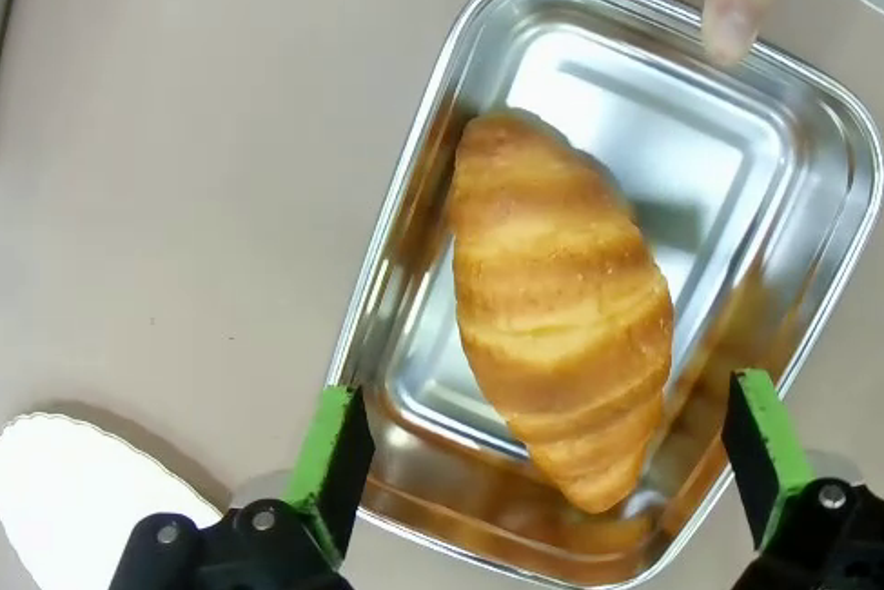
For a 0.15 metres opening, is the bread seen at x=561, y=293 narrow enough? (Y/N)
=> Y
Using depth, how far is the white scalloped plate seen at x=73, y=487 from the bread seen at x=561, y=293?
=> 0.30 metres
